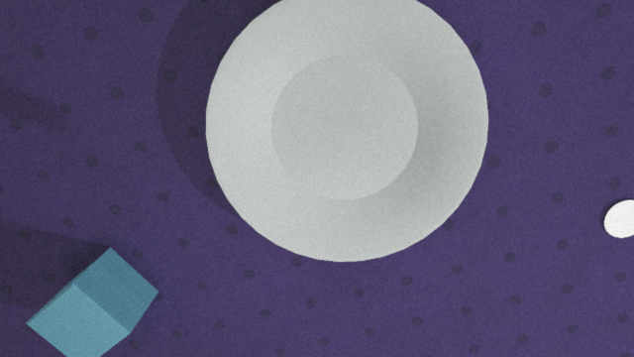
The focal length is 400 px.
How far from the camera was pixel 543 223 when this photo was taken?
9.99 inches

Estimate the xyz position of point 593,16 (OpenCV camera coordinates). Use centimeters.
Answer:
(14.8, -8.7, 21.4)

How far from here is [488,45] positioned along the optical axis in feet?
0.722

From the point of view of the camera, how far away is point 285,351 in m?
0.292

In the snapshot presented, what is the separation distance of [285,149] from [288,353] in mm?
155

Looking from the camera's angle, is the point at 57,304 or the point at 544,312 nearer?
the point at 57,304

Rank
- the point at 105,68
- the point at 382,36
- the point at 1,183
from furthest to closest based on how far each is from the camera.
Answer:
the point at 1,183 → the point at 105,68 → the point at 382,36

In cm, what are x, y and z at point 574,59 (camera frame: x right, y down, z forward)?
(14.2, -6.5, 22.1)

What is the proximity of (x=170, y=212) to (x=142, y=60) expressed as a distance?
3.71 inches

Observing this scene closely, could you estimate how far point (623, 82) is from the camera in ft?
0.737

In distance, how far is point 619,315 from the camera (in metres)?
0.274

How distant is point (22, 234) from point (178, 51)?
0.166m

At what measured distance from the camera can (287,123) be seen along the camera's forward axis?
0.233 meters

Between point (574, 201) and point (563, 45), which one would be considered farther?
point (574, 201)

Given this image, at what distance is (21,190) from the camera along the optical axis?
0.256 m

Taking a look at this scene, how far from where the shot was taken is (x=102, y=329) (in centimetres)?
23.6

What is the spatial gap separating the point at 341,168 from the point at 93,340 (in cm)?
18.0

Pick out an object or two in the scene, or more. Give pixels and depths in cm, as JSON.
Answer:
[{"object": "plate", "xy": [347, 125], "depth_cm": 23.3}, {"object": "block", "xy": [95, 307], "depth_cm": 23.1}, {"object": "coin", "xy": [619, 218], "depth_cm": 24.9}]
